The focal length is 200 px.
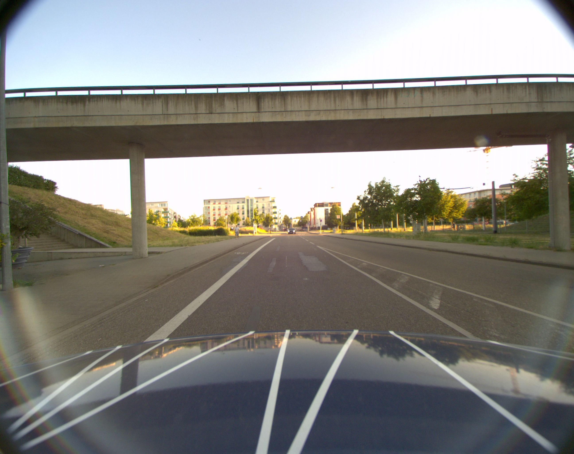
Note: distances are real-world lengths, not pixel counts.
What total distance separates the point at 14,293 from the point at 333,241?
2013cm

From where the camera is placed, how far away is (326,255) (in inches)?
440

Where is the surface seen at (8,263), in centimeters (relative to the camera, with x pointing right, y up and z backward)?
(-689, -83, -497)

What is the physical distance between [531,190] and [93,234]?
41.6 m

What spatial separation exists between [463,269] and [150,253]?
14771mm

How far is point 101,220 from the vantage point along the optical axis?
19706mm

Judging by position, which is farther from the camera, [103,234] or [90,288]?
[103,234]

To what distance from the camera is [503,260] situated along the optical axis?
338 inches

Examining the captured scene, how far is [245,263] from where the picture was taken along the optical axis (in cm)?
932

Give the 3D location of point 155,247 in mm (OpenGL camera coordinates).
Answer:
(-10472, -1408, -15872)

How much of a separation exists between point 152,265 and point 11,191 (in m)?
18.2

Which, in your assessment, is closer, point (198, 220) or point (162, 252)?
point (162, 252)

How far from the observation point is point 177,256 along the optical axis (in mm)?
10805

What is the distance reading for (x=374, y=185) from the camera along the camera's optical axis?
2799 cm

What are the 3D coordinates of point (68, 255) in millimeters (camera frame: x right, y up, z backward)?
(-12250, -1477, -11253)

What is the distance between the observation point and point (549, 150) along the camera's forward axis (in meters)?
9.99

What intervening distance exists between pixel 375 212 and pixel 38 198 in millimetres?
34422

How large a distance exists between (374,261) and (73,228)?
20.7 meters

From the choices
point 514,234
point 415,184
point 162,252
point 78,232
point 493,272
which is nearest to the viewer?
point 493,272

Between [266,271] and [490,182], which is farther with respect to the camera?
[490,182]

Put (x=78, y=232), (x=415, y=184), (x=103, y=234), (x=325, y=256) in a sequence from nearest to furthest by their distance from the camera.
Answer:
(x=325, y=256) → (x=78, y=232) → (x=103, y=234) → (x=415, y=184)

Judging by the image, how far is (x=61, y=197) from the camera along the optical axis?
20136mm

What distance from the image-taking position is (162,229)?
28094mm
